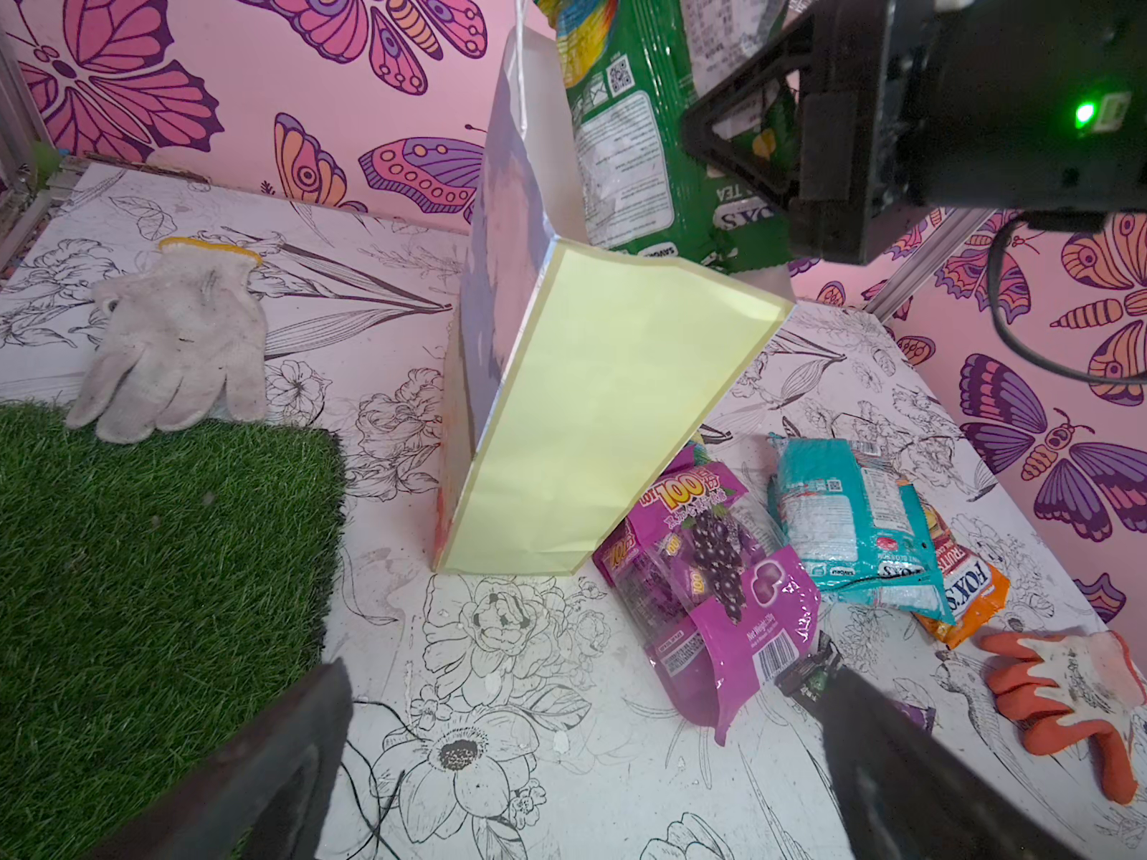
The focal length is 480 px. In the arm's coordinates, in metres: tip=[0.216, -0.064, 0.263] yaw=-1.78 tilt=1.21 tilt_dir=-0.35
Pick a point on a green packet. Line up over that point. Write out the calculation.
Green packet: pixel (628, 165)
Spot straight below the gripper: (429, 815)
Offset right in the picture ≈ 0.024 m
Offset up in the picture ≈ 0.216 m
Picture right, in the arm's axes = (cos(yaw), sin(yaw)) = (cos(-1.78), sin(-1.78)) = (-0.208, -0.978)
Picture up, in the arm's axes = (-sin(yaw), cos(yaw)) = (0.978, -0.208)
Move = offset right · picture right + offset up · picture up = 0.024 · (-0.208, -0.978) + 0.216 · (0.978, -0.208) = (0.206, -0.068) m
New position = tip + move = (0.216, -0.064) + (0.206, -0.068) = (0.422, -0.132) m
Distance to move = √(0.206² + (-0.068)²) = 0.217 m
Lined up before the move (within 0.02 m)? 0.217 ≥ 0.02, so no
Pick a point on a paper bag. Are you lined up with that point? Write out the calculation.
Paper bag: pixel (592, 416)
Spot straight below the gripper: (429, 815)
Offset right in the picture ≈ 0.030 m
Offset up in the picture ≈ 0.131 m
Picture right, in the arm's axes = (cos(yaw), sin(yaw)) = (cos(-1.78), sin(-1.78)) = (-0.208, -0.978)
Picture up, in the arm's axes = (-sin(yaw), cos(yaw)) = (0.978, -0.208)
Move = offset right · picture right + offset up · picture up = 0.030 · (-0.208, -0.978) + 0.131 · (0.978, -0.208) = (0.122, -0.057) m
New position = tip + move = (0.216, -0.064) + (0.122, -0.057) = (0.338, -0.121) m
Distance to move = √(0.122² + (-0.057)²) = 0.135 m
Lined up (within 0.02 m)? 0.135 ≥ 0.02, so no
